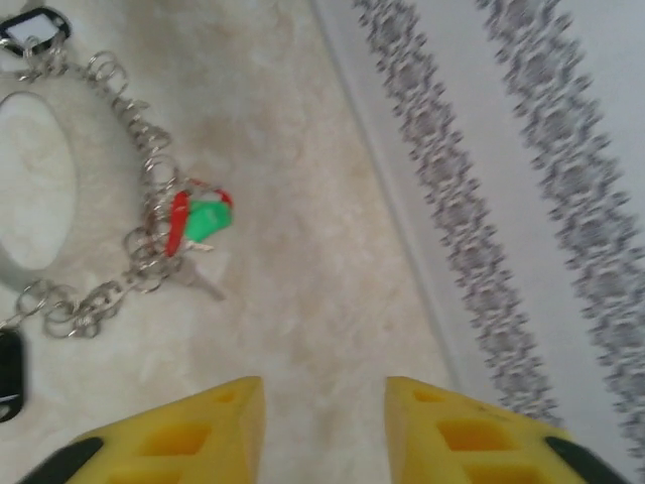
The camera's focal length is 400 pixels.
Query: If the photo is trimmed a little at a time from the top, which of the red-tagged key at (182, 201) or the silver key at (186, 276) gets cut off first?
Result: the red-tagged key
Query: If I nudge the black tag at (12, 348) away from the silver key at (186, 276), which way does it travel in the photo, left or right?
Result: left
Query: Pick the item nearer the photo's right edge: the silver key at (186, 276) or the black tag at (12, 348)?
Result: the silver key
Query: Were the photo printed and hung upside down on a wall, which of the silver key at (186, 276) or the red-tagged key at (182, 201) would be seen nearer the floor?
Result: the red-tagged key
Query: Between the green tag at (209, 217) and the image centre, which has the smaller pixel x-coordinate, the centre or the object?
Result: the object
